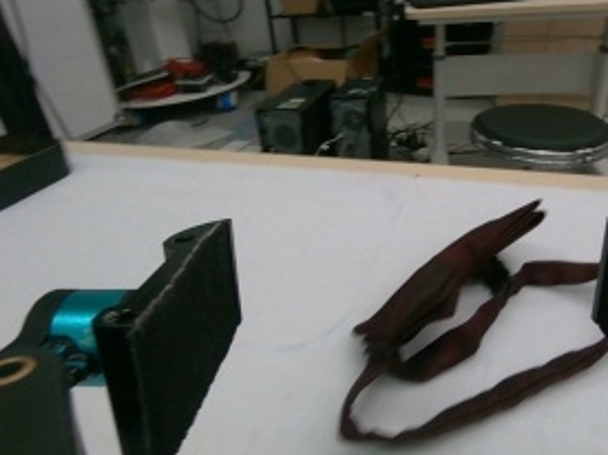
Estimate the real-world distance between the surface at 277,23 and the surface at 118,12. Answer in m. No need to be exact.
about 1.01 m

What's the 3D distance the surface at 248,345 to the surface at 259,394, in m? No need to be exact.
about 0.03 m

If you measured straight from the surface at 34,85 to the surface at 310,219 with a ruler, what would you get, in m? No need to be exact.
about 1.33 m

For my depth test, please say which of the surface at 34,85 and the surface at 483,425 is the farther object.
the surface at 34,85

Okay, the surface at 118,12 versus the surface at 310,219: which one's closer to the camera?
the surface at 310,219

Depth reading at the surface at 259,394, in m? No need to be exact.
about 0.21 m

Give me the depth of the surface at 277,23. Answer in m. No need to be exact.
about 3.42 m

